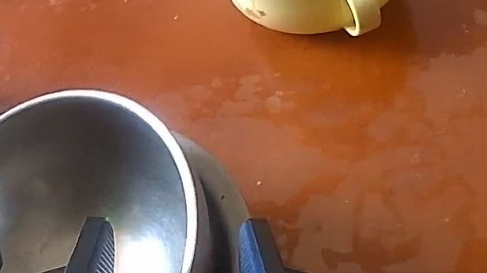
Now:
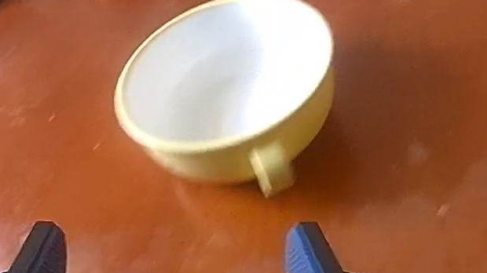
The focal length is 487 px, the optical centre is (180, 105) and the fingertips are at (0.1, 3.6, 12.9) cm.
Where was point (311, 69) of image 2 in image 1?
out of view
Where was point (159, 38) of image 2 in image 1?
out of view
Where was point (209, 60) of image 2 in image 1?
out of view
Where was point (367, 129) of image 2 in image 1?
out of view
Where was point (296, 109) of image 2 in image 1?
out of view
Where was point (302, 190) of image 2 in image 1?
[381, 40]
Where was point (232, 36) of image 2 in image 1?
out of view
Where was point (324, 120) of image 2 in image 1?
out of view
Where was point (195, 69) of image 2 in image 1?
out of view
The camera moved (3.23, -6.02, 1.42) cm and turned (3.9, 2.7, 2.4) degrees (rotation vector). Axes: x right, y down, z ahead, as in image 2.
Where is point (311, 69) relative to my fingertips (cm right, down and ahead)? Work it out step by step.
Same point in image 1: out of view, so can't triangulate
Depth by eye ~ 23.4 cm
Right of the camera ~ 6.5 cm
Down from the camera ~ -1.8 cm
From the fingertips = (right, down, depth) - fingertips = (6.5, -1.8, 23.4) - (0.1, 3.6, 12.9) = (6.4, -5.4, 10.5) cm
Would closing now pinch that exact spot? no
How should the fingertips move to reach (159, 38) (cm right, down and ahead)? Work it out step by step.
Same point in image 1: out of view, so can't triangulate
Depth by eye ~ 27.9 cm
Right of the camera = (x - centre x) * depth / focal length = (159 - 180) * 27.9 / 487 = -1.2 cm
Down from the camera = (y - centre y) * depth / focal length = (38 - 105) * 27.9 / 487 = -3.8 cm
From the fingertips = (right, down, depth) - fingertips = (-1.2, -3.8, 27.9) - (0.1, 3.6, 12.9) = (-1.3, -7.4, 15.0) cm
Would closing now pinch that exact spot? no
